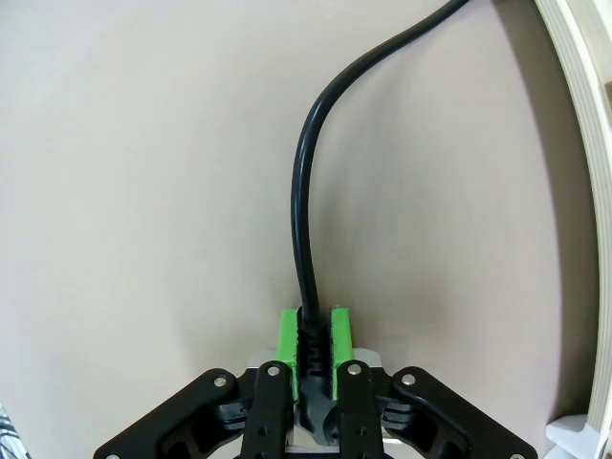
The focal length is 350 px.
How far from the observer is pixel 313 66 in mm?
149

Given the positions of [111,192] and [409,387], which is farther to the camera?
[111,192]

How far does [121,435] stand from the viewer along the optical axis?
7.3cm

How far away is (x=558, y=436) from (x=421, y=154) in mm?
198

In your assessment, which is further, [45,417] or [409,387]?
[45,417]

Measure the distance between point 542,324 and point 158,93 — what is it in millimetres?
238

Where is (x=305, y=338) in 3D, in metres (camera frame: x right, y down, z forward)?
(0.000, 0.040, 0.132)

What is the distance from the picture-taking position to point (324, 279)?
15.8 centimetres

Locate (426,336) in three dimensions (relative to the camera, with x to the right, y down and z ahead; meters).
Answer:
(0.059, 0.049, 0.158)

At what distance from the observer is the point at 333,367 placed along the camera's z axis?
0.12m

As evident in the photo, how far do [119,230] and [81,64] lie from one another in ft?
0.34

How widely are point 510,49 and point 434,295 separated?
5.41 inches

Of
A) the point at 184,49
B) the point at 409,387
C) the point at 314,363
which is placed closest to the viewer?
the point at 409,387

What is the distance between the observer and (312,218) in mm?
155

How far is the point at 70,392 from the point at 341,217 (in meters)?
0.20

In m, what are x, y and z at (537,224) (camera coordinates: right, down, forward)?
(0.119, -0.006, 0.151)

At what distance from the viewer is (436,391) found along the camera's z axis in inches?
3.54

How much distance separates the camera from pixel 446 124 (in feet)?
0.49

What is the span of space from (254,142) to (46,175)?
0.416 ft

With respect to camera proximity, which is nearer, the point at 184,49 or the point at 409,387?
the point at 409,387

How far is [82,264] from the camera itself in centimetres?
16.1

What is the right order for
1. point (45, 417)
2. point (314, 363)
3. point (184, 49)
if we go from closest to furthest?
point (314, 363)
point (184, 49)
point (45, 417)

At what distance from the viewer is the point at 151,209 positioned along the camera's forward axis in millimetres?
157
